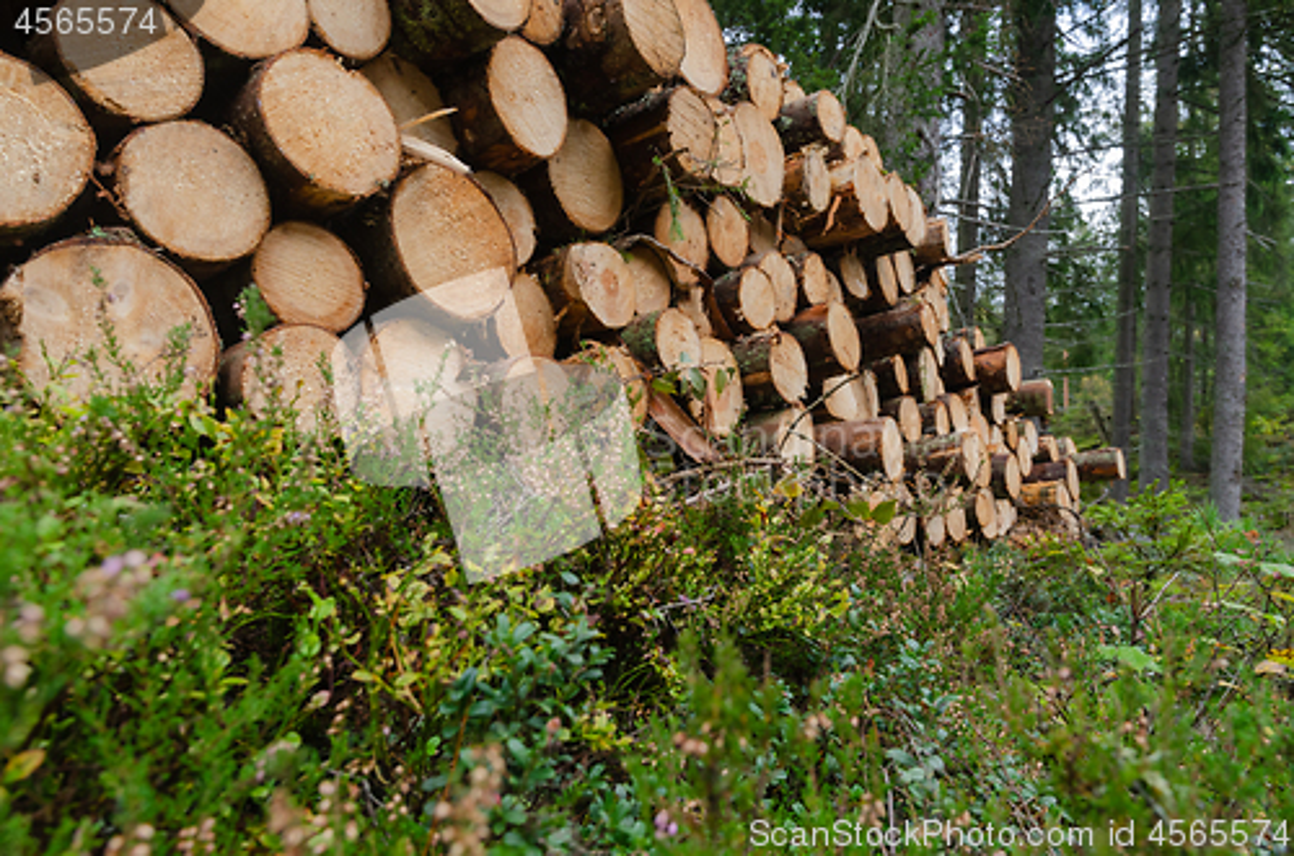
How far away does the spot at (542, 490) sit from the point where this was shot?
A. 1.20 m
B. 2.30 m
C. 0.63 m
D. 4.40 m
A
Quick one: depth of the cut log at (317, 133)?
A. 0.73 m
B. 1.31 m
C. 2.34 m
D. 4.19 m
B
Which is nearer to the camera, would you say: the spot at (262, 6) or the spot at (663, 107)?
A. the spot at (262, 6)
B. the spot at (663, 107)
A
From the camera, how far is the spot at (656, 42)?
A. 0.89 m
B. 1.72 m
B
